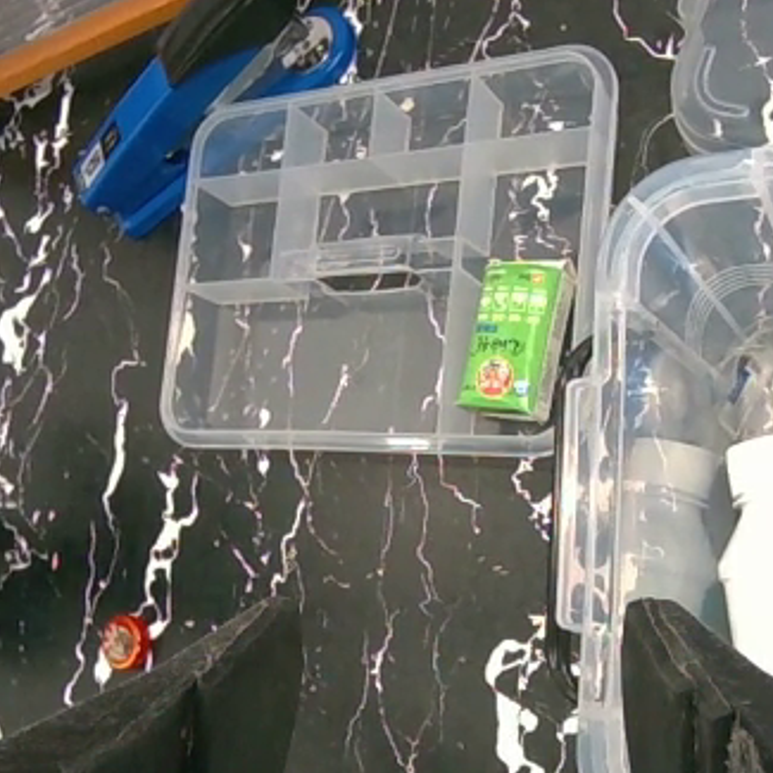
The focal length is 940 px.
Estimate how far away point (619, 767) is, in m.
0.22
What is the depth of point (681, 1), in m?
0.35
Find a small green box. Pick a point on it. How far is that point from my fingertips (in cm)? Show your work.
Where the fingertips would meet: pixel (459, 616), depth ≈ 14.9 cm
Small green box: pixel (512, 338), depth ≈ 34.8 cm
Ahead = object depth - fingertip depth = 34.8 - 14.9 = 19.9 cm
Right of the fingertips ≈ 0.9 cm
Down from the fingertips ≈ -8.0 cm
Straight-line distance = √(ahead² + right² + down²) = √(19.9² + 0.9² + (-8.0)²) = 21.5 cm
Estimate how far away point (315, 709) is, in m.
0.40
